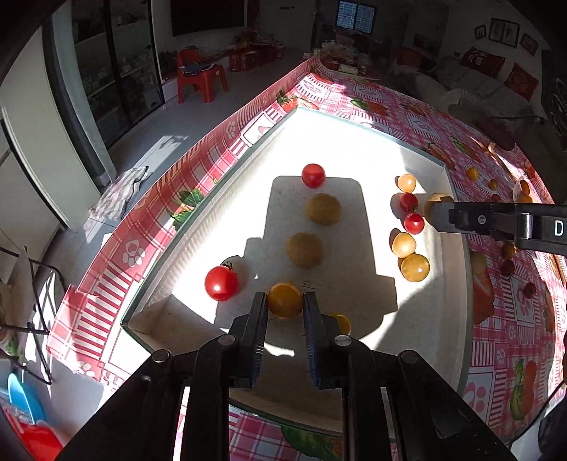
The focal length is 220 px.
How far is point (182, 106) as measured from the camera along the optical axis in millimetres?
1505

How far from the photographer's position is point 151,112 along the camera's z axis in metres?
1.383

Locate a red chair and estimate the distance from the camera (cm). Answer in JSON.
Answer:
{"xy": [200, 76], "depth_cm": 134.9}

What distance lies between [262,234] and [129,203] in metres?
1.081

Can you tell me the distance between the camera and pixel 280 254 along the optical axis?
0.512ft

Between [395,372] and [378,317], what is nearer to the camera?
[395,372]

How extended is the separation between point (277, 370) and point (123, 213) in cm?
110.8

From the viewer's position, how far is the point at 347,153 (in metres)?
0.236

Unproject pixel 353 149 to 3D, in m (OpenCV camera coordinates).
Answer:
(0.083, -0.113, 0.241)

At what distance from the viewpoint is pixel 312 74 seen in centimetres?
39.8

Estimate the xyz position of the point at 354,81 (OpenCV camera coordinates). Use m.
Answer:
(0.195, -0.454, 0.473)

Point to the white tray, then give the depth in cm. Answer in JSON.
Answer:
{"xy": [354, 142], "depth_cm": 23.8}

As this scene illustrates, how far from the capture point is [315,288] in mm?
145

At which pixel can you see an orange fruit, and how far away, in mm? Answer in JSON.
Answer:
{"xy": [284, 300], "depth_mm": 114}

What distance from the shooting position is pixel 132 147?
1.144 metres

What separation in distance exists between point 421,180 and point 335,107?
0.206 m

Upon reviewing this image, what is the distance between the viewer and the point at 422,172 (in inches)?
9.12

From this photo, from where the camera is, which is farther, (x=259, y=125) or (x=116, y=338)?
(x=259, y=125)

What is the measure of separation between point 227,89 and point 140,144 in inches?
42.56

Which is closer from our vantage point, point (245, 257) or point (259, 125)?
point (245, 257)
